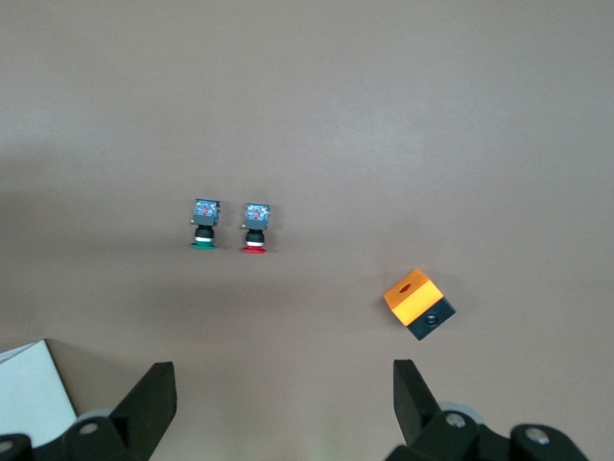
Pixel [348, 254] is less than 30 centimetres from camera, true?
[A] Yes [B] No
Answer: B
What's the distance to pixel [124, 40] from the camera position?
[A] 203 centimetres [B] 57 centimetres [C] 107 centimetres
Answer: B
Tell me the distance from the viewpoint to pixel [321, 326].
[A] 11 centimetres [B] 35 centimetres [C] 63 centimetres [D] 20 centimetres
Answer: C
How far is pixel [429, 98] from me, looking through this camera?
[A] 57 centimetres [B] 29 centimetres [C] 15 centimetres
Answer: A
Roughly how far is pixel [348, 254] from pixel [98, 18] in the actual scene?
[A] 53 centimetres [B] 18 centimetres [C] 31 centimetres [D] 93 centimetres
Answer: A
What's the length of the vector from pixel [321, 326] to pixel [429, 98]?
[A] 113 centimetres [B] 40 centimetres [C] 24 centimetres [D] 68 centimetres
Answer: B
